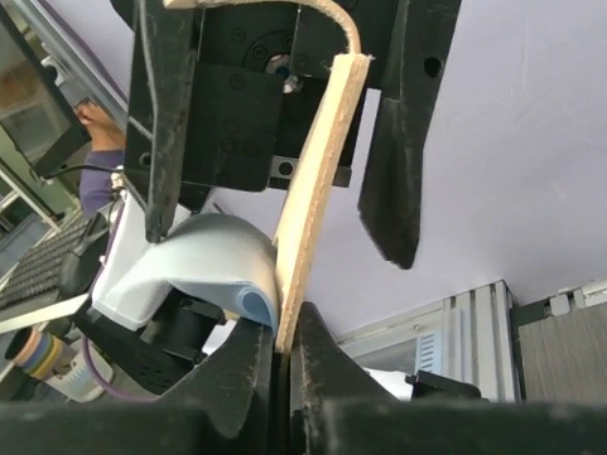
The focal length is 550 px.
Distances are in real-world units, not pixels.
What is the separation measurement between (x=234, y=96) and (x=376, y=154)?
6.2cm

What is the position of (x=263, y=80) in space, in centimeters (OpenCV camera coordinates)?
(-1.6, -5.8, 21.8)

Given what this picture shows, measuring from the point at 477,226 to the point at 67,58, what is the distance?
1.861ft

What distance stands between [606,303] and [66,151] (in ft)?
2.147

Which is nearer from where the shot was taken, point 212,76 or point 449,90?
point 212,76

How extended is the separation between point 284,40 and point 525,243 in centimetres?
59.0

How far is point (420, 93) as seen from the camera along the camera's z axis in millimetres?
195

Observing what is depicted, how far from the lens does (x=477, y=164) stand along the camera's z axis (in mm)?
672

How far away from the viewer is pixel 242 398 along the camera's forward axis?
7.8 centimetres

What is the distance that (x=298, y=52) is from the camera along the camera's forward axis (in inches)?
8.48

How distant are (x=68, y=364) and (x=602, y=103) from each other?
138.50 inches

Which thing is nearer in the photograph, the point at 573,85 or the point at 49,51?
the point at 573,85

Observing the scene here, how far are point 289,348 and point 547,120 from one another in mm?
601

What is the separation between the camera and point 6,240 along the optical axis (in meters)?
3.928

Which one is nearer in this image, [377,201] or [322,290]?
[377,201]

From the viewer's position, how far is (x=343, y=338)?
886 mm

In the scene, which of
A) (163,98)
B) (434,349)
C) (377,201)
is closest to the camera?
(163,98)

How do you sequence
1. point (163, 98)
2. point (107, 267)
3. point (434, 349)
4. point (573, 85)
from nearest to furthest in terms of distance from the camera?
point (163, 98), point (107, 267), point (573, 85), point (434, 349)

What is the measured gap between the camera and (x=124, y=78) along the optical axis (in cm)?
70.5

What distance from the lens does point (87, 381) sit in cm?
344.8

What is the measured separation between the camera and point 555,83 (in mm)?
596

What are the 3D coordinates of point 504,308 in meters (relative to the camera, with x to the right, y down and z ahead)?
(0.263, 0.106, 0.717)

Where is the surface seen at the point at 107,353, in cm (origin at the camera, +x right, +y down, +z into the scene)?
(-17.9, 11.5, 49.0)
